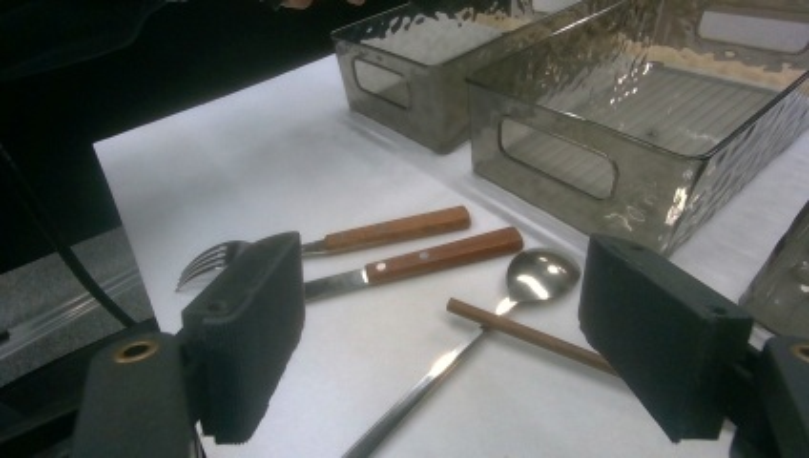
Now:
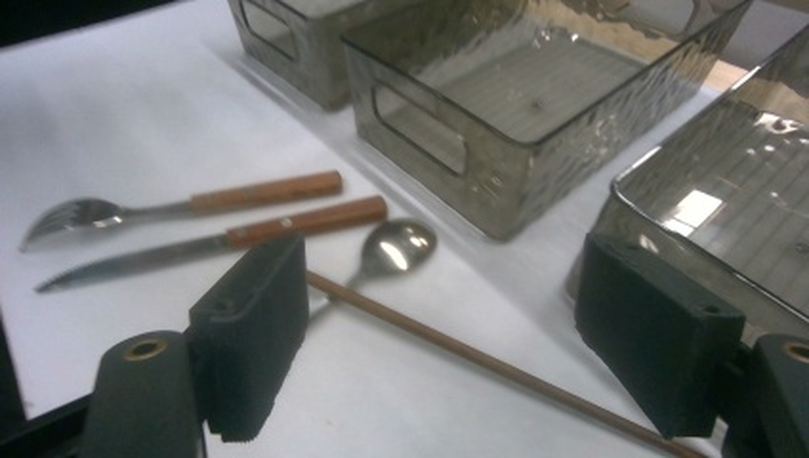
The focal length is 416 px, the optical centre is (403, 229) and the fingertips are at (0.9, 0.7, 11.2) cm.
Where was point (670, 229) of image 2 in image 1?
out of view
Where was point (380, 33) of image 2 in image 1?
[500, 73]
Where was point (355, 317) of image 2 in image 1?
[513, 347]
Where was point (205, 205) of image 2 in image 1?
[340, 243]
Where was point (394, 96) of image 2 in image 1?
[521, 129]
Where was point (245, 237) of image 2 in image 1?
[384, 272]
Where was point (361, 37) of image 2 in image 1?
[484, 77]
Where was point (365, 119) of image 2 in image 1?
[484, 155]
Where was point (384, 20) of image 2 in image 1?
[503, 61]
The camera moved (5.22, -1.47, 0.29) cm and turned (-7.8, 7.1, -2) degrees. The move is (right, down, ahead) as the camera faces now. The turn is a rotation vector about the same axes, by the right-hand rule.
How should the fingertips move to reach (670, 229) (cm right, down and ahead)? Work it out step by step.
In image 1: out of view, so can't triangulate
Estimated depth ≈ 15.8 cm
Right of the camera = (x − centre x) × depth / focal length = (670 − 403) × 15.8 / 416 = 10.1 cm
Down from the camera = (y − centre y) × depth / focal length = (229 − 229) × 15.8 / 416 = 0.0 cm
From the fingertips = (right, down, depth) − fingertips = (10.1, 0.0, 15.8) − (0.9, 0.7, 11.2) = (9.2, -0.7, 4.6) cm
Is that point where the fingertips would close? no
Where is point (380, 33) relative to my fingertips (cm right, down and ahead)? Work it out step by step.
In image 1: (500, 73)
Lens distortion: small
With the camera's turn undone = (500, 73) rotated by (7.8, -7.1, 2) degrees = (458, 12)
Parallax in x = 458 − 380 = 78 px
Pixels from centre = 458 − 403 = 55 px
Depth = (focal length × move right − pixels from centre × move ahead) / parallax = (416 × 5.22 − 55 × 0.29) / 78 = (2171.52 − 15.95) / 78 = 2155.57 / 78 = 27.6 cm
Right of the camera = (x − centre x) × depth / focal length = (380 − 403) × 27.6 / 416 = -1.5 cm
Down from the camera = (y − centre y) × depth / focal length = (33 − 229) × 27.6 / 416 = -13.0 cm
From the fingertips = (right, down, depth) − fingertips = (-1.5, -13.0, 27.6) − (0.9, 0.7, 11.2) = (-2.4, -13.7, 16.4) cm
Is that point where the fingertips would close? no
